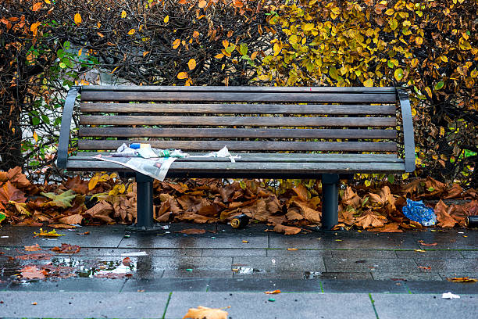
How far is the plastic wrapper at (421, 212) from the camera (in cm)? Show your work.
Edges: (402, 207), (436, 222)
Physical size ~ 29.6 cm
Apparent size = sqrt((436 - 402)**2 + (222 - 207)**2) = 37 px
Focal length ~ 1170 px
Depth = focal length * physical size / apparent size = 1170 * 29.6 / 37 = 936.0 cm
